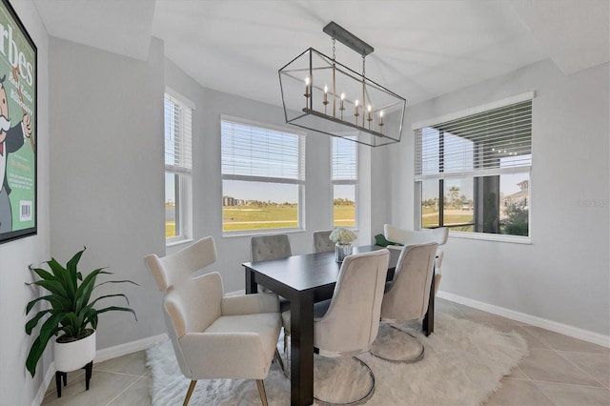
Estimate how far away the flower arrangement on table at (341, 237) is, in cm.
259.8
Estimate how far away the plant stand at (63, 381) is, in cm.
189.8
